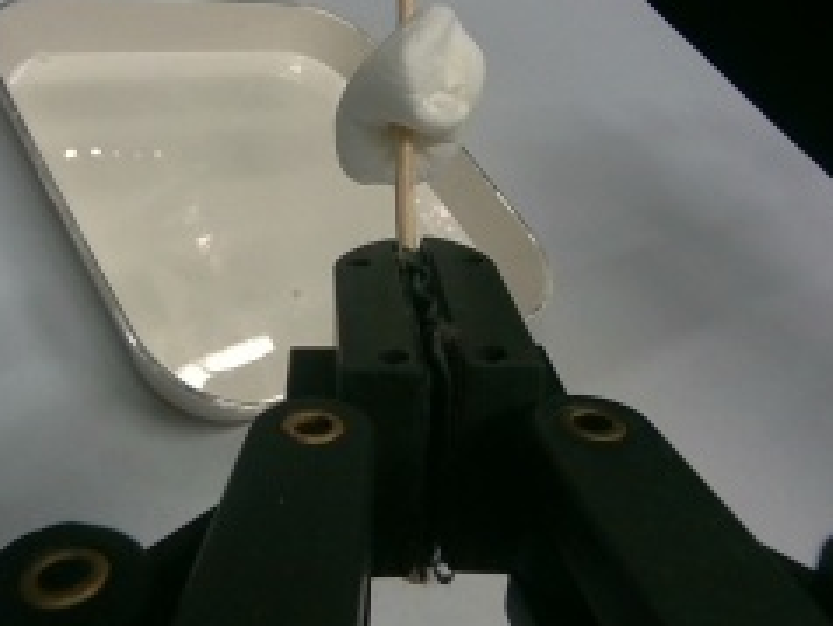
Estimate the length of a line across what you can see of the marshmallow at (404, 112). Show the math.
Real span ≈ 3.8 cm
Opposite edges: (346, 171), (475, 42)
Span in pixels = sqrt((475 - 346)^2 + (171 - 42)^2) = 182 px
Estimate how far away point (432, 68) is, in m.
0.138
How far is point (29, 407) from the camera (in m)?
0.169
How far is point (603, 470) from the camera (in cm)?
6.6
